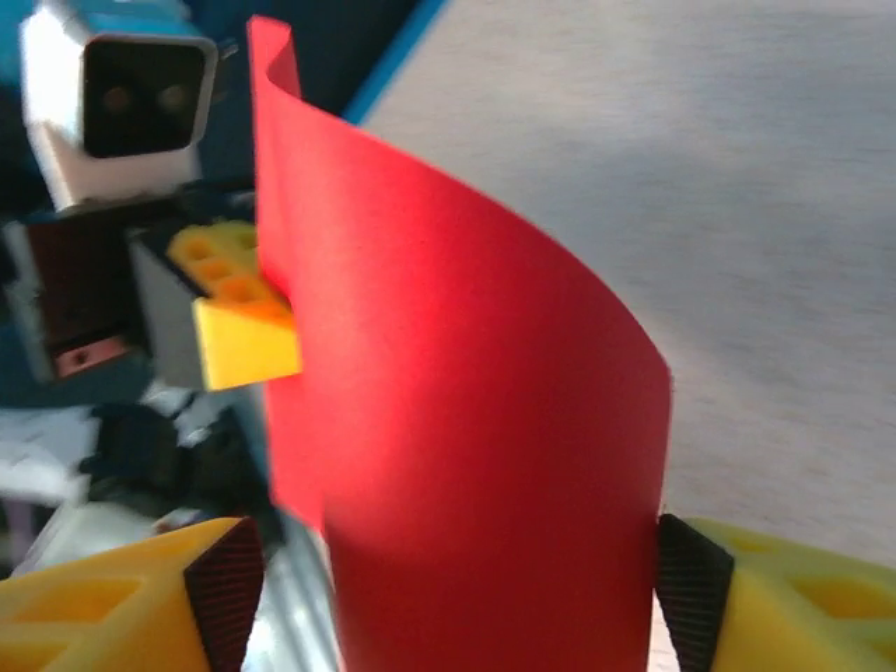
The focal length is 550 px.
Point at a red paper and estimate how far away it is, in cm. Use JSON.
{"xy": [471, 426], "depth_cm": 7.9}
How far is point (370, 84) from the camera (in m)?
0.725
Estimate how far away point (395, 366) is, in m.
0.078
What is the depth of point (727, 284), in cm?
31.9
